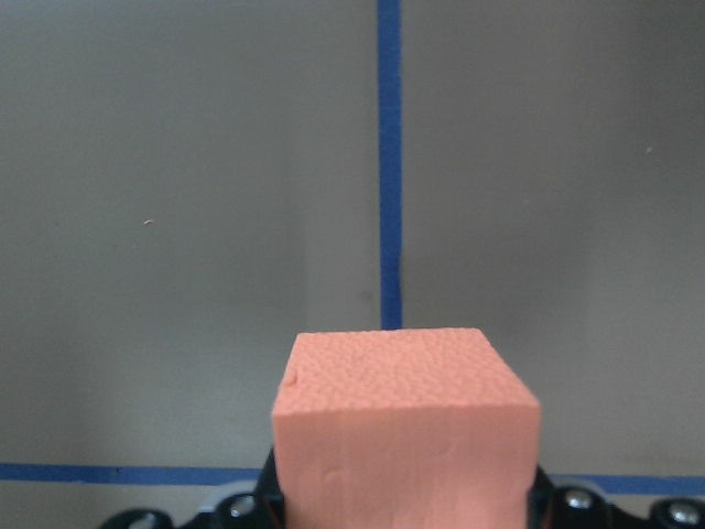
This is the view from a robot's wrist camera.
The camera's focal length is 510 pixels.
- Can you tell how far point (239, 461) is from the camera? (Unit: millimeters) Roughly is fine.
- Approximately 255 millimetres.
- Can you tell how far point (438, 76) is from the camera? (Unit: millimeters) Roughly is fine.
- Approximately 217 millimetres.
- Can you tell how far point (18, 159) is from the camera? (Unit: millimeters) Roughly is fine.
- Approximately 232 millimetres.
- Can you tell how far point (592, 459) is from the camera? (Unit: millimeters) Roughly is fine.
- Approximately 243 millimetres.
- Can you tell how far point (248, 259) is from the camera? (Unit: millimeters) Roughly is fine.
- Approximately 237 millimetres.
